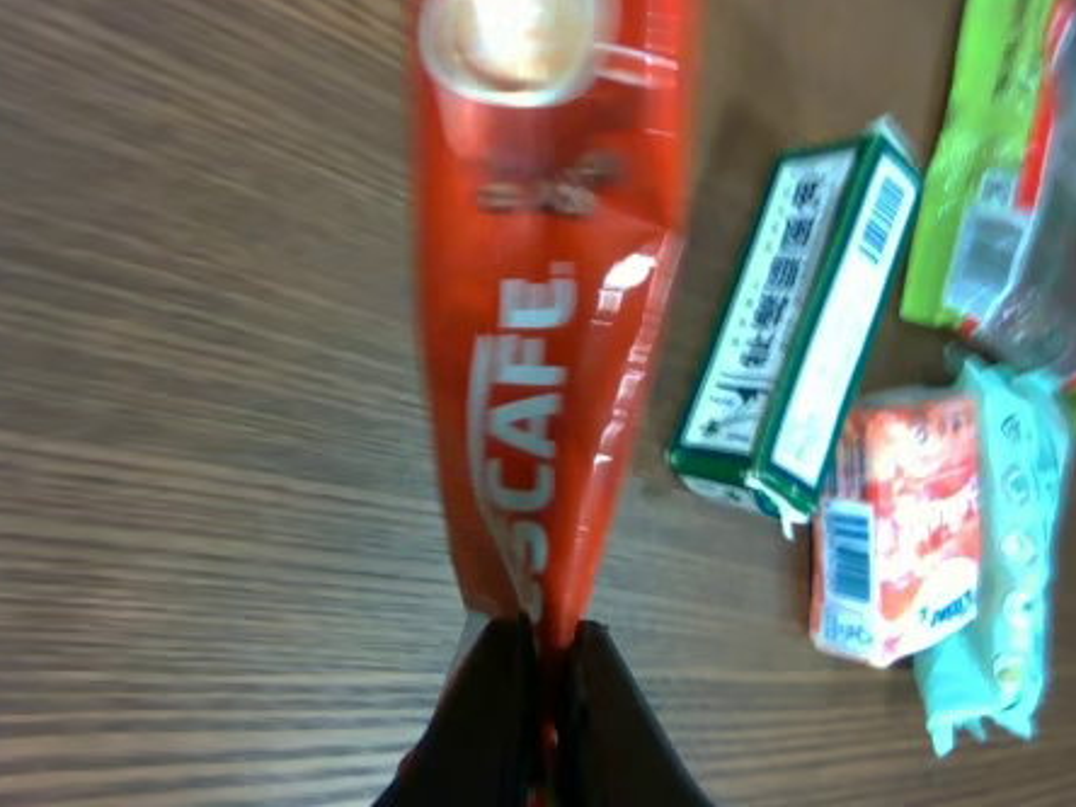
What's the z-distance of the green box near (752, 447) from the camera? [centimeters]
18.0 cm
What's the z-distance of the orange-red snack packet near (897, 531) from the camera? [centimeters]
21.5 cm
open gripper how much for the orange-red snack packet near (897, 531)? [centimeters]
4.9 cm
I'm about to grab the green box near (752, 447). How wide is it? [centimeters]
3.6 cm
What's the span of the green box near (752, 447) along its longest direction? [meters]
0.096 m
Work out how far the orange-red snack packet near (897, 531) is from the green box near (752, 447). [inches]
2.6 in
